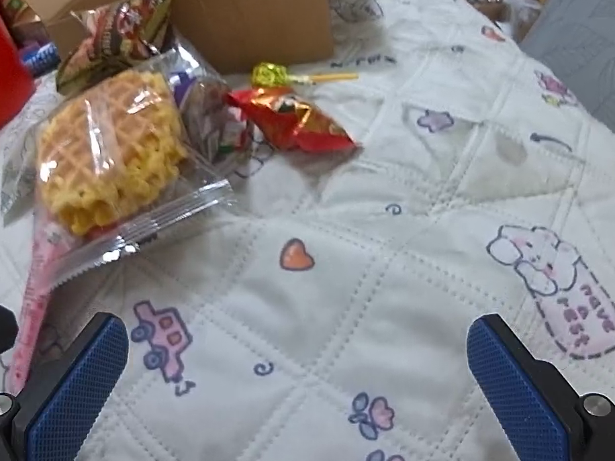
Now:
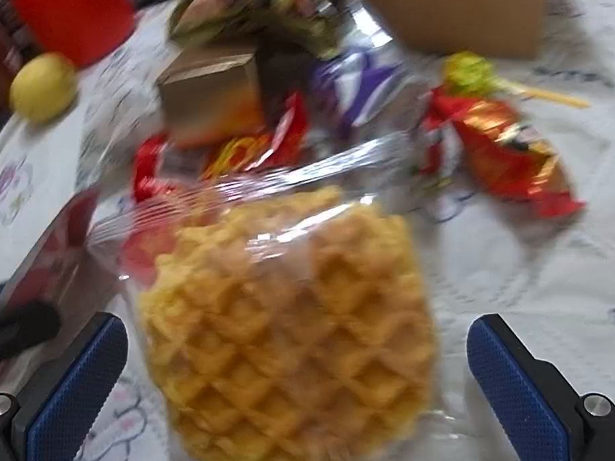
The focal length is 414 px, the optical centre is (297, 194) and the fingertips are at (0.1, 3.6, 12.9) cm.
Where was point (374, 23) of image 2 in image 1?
[190, 54]
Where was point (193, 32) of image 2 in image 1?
[72, 80]
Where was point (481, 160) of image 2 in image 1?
[267, 128]
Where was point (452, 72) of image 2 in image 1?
[255, 78]
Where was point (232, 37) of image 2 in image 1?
[99, 79]
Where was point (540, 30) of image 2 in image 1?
[334, 35]
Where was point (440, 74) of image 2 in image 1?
[250, 82]
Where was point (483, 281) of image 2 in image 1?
[281, 205]
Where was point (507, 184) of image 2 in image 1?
[285, 139]
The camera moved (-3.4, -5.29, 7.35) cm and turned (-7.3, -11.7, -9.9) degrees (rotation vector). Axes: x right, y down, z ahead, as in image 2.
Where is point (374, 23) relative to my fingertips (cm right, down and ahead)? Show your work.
Same point in image 1: (190, 54)
Lens distortion: too large to triangulate
Depth by eye: about 18.2 cm
Right of the camera: about 3.6 cm
Down from the camera: about -8.1 cm
Offset = (right, down, depth) - fingertips = (3.6, -8.1, 18.2) - (0.1, 3.6, 12.9) = (3.5, -11.7, 5.3) cm
Between the fingers? no
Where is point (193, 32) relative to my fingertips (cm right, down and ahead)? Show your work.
Same point in image 1: (72, 80)
Lens distortion: too large to triangulate
Depth by eye: about 19.1 cm
Right of the camera: about -5.2 cm
Down from the camera: about -8.1 cm
Offset = (right, down, depth) - fingertips = (-5.2, -8.1, 19.1) - (0.1, 3.6, 12.9) = (-5.3, -11.7, 6.2) cm
Between the fingers? no
